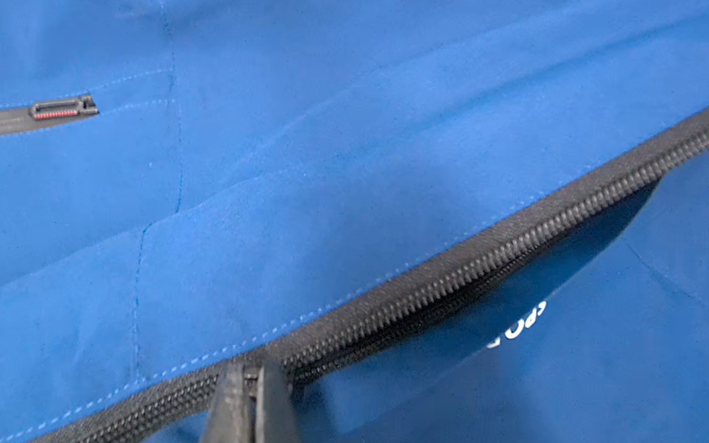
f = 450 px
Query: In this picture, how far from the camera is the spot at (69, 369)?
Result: The camera is 10.4 centimeters from the spot at (69, 369).
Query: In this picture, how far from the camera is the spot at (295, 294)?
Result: The camera is 11.7 centimeters from the spot at (295, 294).
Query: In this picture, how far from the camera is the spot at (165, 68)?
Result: The camera is 14.7 centimeters from the spot at (165, 68).
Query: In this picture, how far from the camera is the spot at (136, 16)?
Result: The camera is 15.2 centimeters from the spot at (136, 16).
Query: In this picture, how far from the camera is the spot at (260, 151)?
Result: The camera is 13.3 centimeters from the spot at (260, 151).
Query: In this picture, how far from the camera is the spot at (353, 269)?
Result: The camera is 12.0 centimeters from the spot at (353, 269).
